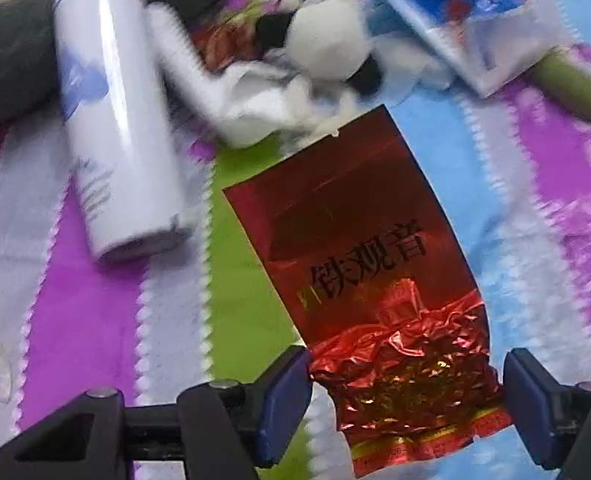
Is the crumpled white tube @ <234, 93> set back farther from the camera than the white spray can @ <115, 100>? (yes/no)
yes
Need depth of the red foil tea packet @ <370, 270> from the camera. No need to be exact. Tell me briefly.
About 15 centimetres from the camera.
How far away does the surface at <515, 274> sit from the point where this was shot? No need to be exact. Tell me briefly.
Roughly 31 centimetres from the viewpoint.
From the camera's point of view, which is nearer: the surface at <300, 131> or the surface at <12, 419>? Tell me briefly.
I'd say the surface at <12, 419>.
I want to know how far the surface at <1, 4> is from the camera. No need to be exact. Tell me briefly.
The depth is 30 centimetres.
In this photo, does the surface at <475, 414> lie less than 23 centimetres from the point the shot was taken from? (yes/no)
yes
